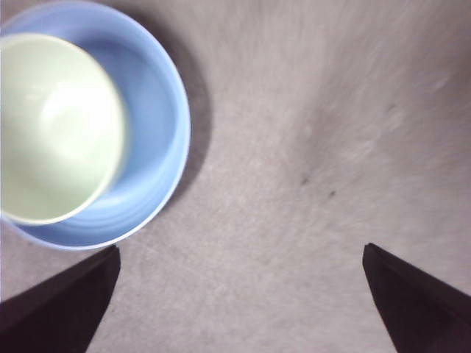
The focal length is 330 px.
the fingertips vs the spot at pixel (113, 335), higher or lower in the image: Higher.
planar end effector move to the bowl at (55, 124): Left: 16.3 cm, then up: 0.8 cm.
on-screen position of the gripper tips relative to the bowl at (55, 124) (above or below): Below.
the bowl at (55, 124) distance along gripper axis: 18.5 cm.
